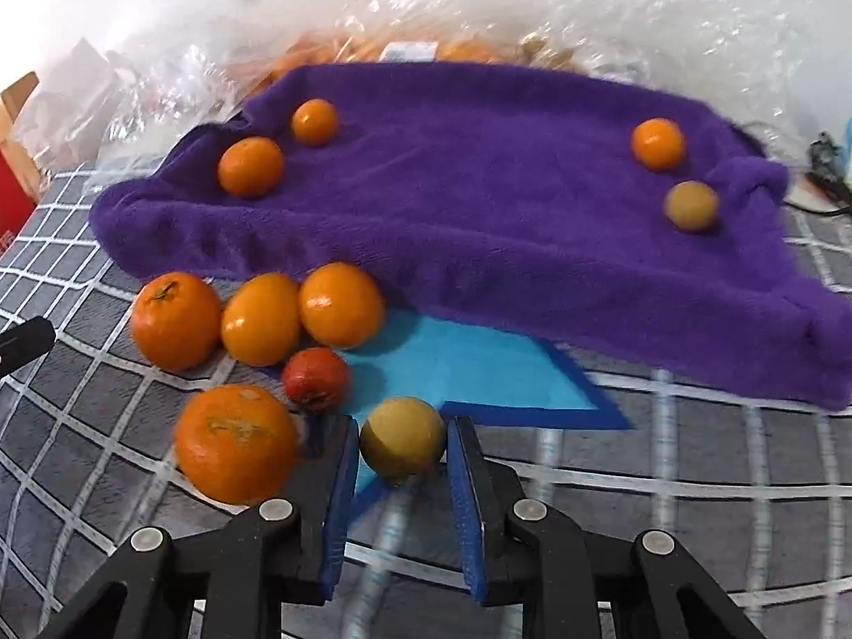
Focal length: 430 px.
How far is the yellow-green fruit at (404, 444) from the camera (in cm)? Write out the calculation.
True size ≈ 2.2 cm
Opposite edges: (387, 399), (416, 475)
Size in pixels = √((416 - 387)² + (475 - 399)²) = 81 px
Distance from the camera = focal length × true size / size in pixels = 430 × 2.2 / 81 = 11.7 cm
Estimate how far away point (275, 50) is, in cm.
33.2
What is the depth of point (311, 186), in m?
0.232
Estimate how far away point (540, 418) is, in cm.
13.6
